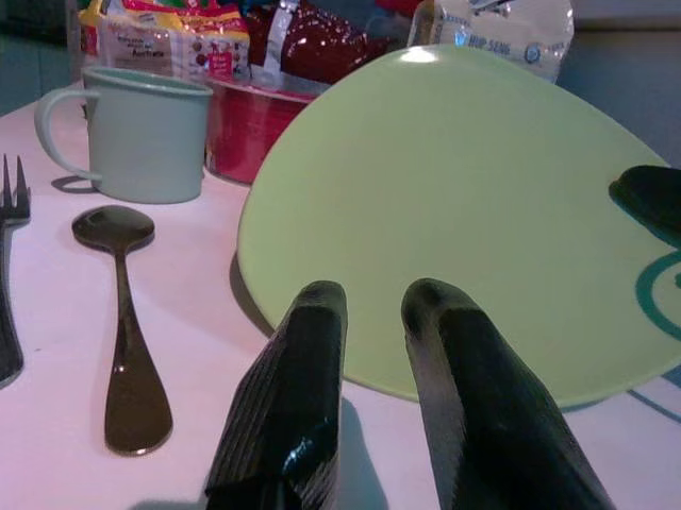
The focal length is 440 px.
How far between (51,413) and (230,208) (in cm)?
22.0

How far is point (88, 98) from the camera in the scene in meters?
0.282

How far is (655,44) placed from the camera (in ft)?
1.272

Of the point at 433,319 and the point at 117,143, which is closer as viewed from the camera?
the point at 433,319

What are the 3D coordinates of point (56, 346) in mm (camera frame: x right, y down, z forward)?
(-109, 35, 162)

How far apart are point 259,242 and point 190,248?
73 millimetres

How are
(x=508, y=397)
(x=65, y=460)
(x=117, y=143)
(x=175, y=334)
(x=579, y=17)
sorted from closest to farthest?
(x=508, y=397), (x=65, y=460), (x=175, y=334), (x=117, y=143), (x=579, y=17)

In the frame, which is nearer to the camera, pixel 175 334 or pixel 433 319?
pixel 433 319

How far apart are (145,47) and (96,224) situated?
23.4 cm

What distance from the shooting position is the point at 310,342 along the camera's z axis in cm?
7.2

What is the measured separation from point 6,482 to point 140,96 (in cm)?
23.6

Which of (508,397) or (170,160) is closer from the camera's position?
(508,397)

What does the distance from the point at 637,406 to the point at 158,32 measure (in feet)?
1.527

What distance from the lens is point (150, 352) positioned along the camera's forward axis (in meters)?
0.172

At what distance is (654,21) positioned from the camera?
1.207 feet

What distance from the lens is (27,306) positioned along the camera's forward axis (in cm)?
17.9

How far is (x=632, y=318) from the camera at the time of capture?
18.5 cm

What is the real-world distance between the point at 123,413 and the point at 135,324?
0.049 metres

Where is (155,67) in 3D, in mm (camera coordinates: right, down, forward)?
(-180, -180, 408)

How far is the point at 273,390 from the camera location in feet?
0.204

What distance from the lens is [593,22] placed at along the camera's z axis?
0.424 meters

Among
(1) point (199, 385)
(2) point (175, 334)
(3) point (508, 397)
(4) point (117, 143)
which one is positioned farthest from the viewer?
(4) point (117, 143)

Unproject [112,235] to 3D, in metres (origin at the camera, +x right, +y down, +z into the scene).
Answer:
(-0.132, -0.011, 0.243)
